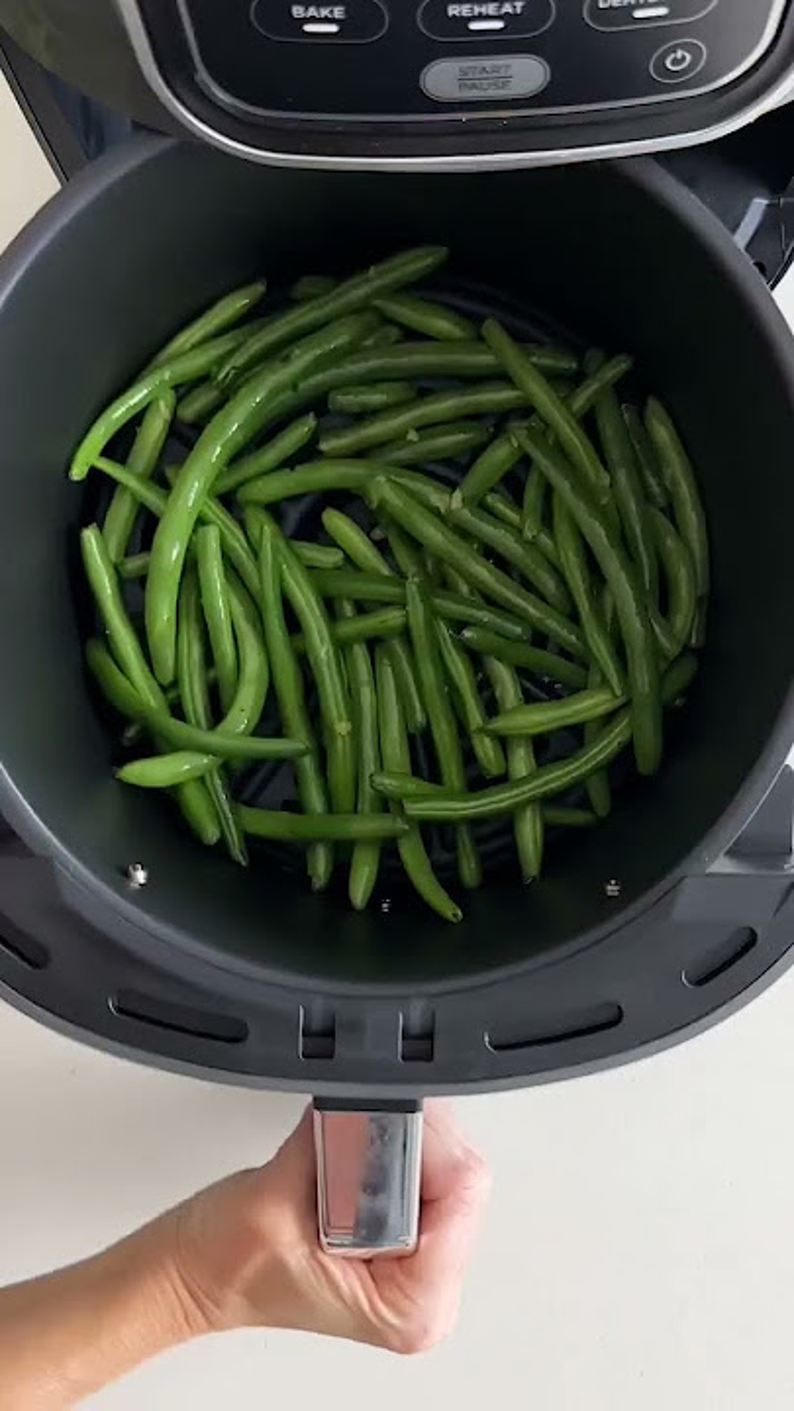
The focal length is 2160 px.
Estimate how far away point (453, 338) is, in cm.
64.6
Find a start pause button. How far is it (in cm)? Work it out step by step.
Location: (485, 79)
Edges: (422, 83), (547, 75)
Apparent span = sqrt((547 - 422)^2 + (83 - 75)^2) = 125 px
True span: about 2.8 cm
Distance from the camera = focal length * true span / apparent span = 2160 * 2.8 / 125 = 48.4 cm
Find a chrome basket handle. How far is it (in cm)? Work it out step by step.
Location: (367, 1176)
Edges: (365, 1102), (371, 1257)
Apparent span = sqrt((371 - 365)^2 + (1257 - 1102)^2) = 155 px
True span: about 3.9 cm
Distance from the camera = focal length * true span / apparent span = 2160 * 3.9 / 155 = 54.3 cm
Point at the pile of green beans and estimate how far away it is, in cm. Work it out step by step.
Location: (395, 581)
Edges: (77, 451), (683, 692)
Apparent span = sqrt((683 - 77)^2 + (692 - 451)^2) = 652 px
True span: about 19.4 cm
Distance from the camera = focal length * true span / apparent span = 2160 * 19.4 / 652 = 64.3 cm
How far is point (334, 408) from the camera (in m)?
0.647
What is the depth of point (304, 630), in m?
0.643
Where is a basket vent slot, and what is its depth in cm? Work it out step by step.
Location: (179, 1018)
Edges: (110, 1000), (248, 1035)
Apparent span = sqrt((248 - 110)^2 + (1035 - 1000)^2) = 142 px
True span: about 3.6 cm
Distance from the camera = focal length * true span / apparent span = 2160 * 3.6 / 142 = 54.8 cm
